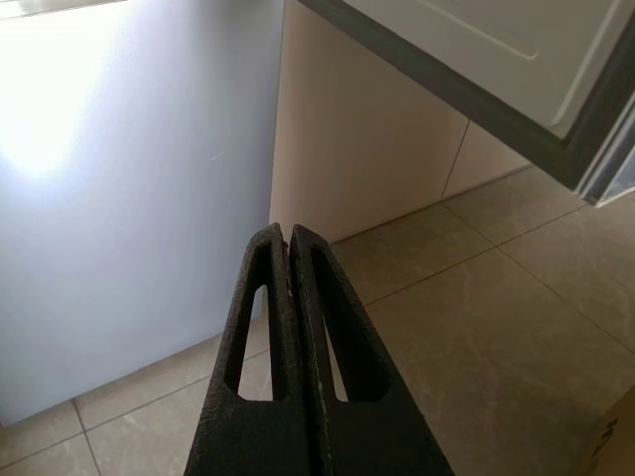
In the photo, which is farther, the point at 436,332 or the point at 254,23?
the point at 436,332

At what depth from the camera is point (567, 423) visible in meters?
1.185

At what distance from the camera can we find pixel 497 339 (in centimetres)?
131.5

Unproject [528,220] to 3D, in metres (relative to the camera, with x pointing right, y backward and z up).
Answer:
(0.602, -1.639, 0.052)

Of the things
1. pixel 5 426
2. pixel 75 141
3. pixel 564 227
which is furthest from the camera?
pixel 564 227

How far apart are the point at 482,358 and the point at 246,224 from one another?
0.652 metres

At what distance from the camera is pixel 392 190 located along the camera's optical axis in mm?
1395

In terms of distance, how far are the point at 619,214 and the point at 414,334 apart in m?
0.835

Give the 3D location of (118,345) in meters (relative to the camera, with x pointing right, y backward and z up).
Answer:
(-0.397, -1.003, -0.212)

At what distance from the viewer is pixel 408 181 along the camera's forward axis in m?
1.412

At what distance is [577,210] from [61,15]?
1.546 meters

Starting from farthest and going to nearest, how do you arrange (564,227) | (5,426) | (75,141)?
(564,227)
(5,426)
(75,141)

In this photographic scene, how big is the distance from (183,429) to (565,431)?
79.8cm

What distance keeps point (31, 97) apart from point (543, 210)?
1.473 meters

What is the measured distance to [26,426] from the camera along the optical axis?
3.224 feet

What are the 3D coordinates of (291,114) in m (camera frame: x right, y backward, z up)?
(-0.055, -1.033, 0.239)

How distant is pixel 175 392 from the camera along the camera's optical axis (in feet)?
3.580

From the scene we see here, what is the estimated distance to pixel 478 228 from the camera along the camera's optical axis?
1588mm

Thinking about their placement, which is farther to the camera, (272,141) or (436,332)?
(436,332)

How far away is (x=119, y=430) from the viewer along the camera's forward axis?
101.3cm

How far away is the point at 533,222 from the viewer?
1.636 m

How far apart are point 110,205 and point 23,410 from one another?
49.0 cm

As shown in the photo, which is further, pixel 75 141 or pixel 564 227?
pixel 564 227
